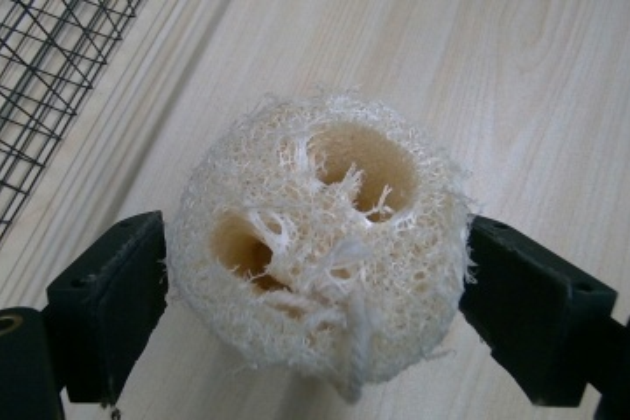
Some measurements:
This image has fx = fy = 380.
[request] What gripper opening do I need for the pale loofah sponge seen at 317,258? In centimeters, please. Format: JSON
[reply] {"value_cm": 6.1}
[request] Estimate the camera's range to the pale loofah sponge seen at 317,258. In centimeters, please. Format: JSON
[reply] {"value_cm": 7.3}
